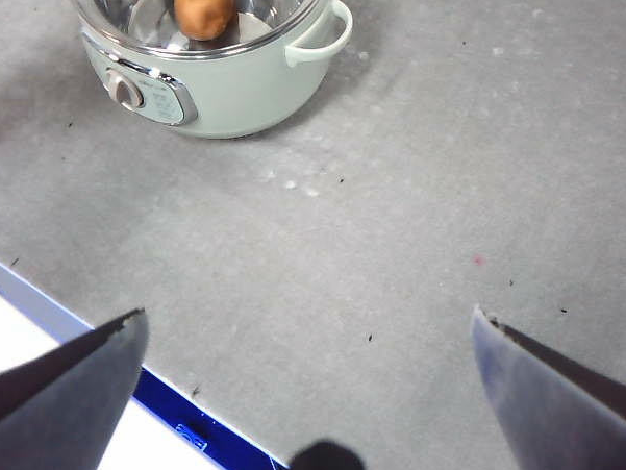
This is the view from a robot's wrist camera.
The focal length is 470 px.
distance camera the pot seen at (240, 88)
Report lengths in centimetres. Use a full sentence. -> Relative to the camera, the pot seen at (240, 88) sits at a depth of 42.2 centimetres.
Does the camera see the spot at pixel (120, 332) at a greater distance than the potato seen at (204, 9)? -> no
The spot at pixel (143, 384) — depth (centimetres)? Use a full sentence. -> The distance between the lens and the spot at pixel (143, 384) is 42.4 centimetres.
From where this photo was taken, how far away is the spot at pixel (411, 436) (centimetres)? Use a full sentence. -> The depth at the spot at pixel (411, 436) is 40.6 centimetres.
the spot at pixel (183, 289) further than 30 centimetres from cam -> yes
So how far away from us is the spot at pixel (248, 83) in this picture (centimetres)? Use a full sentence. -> Measured from the camera, the spot at pixel (248, 83) is 42.1 centimetres away.
